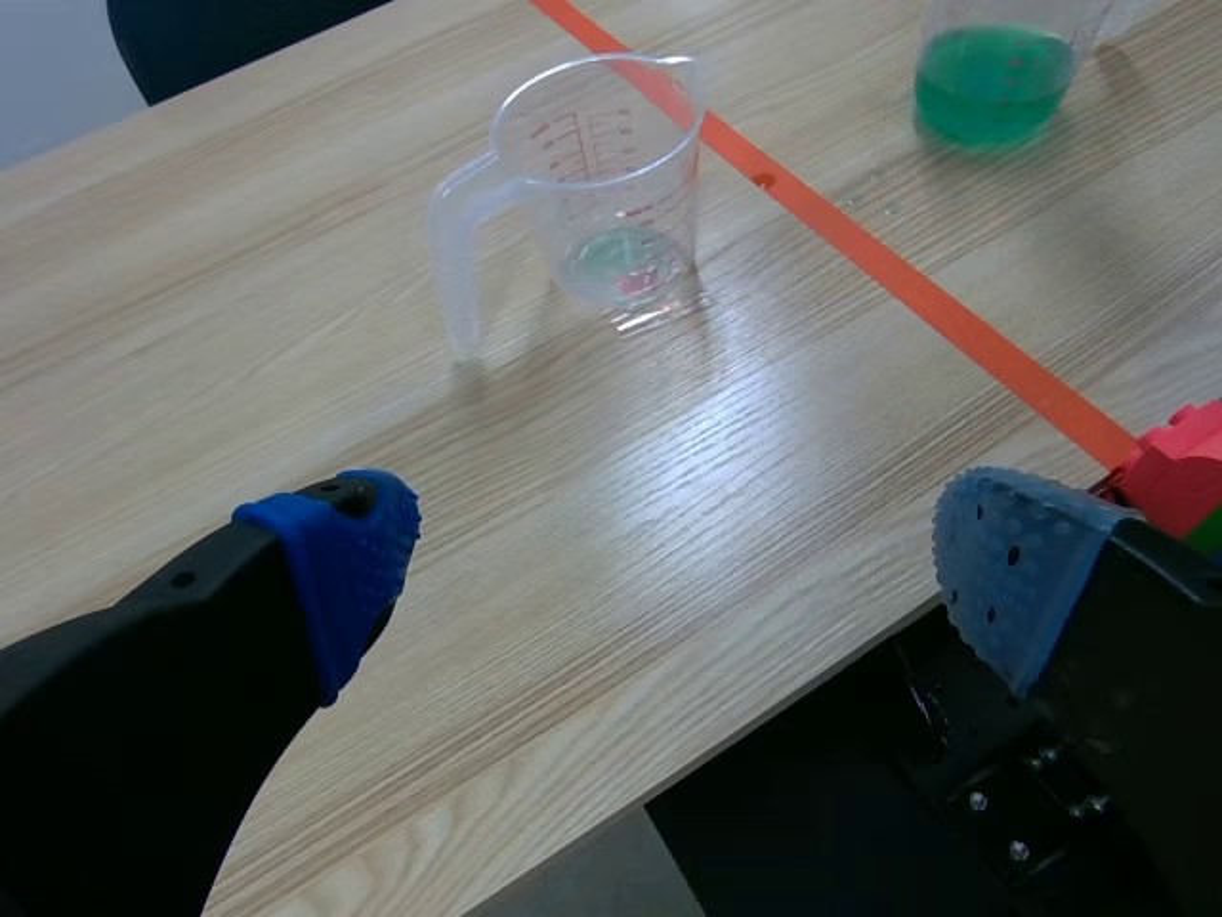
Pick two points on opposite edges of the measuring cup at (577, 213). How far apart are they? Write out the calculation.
Real span ~ 11.0 cm
Endpoints: (539, 74), (603, 308)
Apparent span = sqrt((603 - 539)**2 + (308 - 74)**2) = 243 px
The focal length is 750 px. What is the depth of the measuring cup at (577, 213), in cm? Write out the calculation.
Depth = focal length * real span / apparent span = 750 * 11.0 / 243 = 34.0 cm
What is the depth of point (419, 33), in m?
0.549
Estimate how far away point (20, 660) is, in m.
0.060
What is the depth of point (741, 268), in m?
0.377
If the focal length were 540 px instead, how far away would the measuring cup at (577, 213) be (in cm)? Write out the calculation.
Depth = focal length * real span / apparent span = 540 * 11.0 / 243 = 24.4 cm
